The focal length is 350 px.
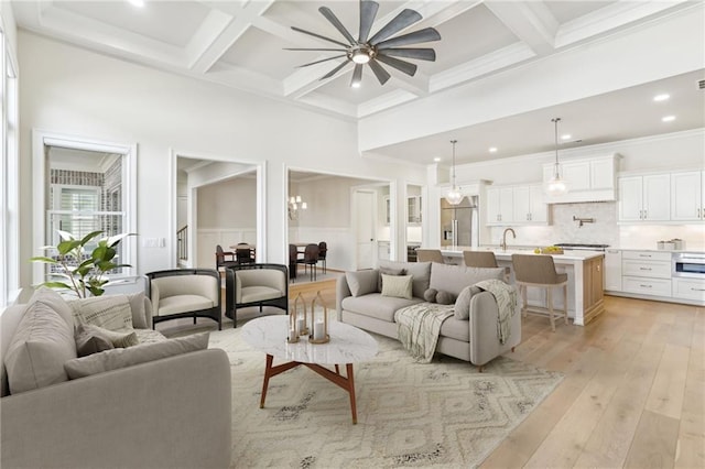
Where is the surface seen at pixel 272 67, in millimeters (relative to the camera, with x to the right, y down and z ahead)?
(-1111, -2323, 4844)

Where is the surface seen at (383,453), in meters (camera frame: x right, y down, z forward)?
(0.18, 1.23, 1.96)

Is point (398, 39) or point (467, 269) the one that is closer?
point (398, 39)

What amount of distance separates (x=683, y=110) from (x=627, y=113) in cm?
68

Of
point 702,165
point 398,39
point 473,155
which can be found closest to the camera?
point 398,39

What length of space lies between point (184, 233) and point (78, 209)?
5477 mm

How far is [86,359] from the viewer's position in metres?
1.43

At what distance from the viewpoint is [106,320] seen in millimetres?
2652

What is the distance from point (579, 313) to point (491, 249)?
1767 mm

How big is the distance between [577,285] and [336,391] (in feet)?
11.4

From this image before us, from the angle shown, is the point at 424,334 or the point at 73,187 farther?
the point at 73,187

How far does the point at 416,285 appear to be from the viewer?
4.07 meters

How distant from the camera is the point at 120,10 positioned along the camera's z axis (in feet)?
11.8

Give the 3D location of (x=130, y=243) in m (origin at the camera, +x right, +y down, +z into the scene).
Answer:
(-2.71, 0.11, 4.25)

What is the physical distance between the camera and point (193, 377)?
5.15 ft

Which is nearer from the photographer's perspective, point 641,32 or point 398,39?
point 398,39

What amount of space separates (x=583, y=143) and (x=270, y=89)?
553 cm

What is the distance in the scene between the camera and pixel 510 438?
208 cm

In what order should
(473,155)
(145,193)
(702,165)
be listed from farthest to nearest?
(473,155)
(702,165)
(145,193)

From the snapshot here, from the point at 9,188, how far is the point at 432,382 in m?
4.15

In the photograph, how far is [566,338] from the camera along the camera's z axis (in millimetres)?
3857

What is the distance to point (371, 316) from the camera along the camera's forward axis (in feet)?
12.4

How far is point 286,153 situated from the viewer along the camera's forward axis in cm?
567
